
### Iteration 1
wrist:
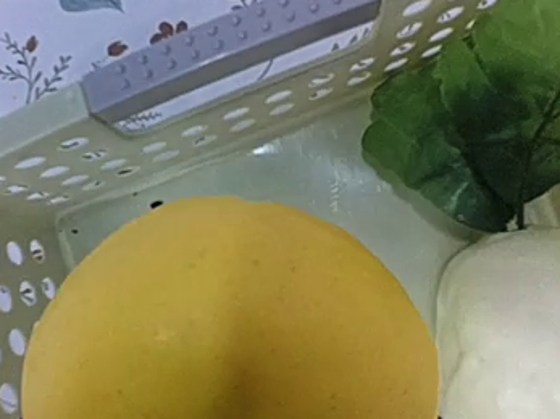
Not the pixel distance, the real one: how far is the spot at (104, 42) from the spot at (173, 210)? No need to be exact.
about 6 in

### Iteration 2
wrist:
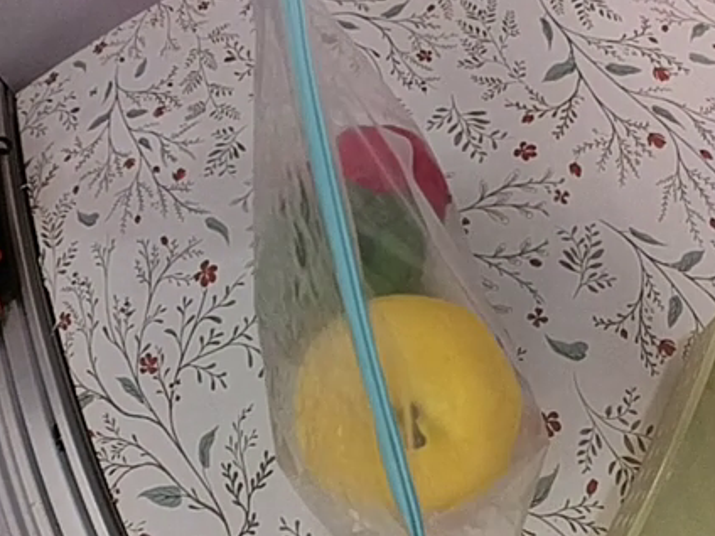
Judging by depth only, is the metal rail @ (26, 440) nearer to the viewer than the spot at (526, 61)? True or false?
true
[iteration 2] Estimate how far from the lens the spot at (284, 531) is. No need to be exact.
about 13 in
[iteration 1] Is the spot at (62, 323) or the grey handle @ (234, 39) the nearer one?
the spot at (62, 323)
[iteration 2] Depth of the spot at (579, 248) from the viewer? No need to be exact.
about 14 in
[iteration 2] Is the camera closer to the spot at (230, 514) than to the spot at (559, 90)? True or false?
true
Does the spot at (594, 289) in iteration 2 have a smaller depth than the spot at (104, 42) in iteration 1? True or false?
false
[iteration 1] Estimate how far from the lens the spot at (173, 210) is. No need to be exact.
about 3 in
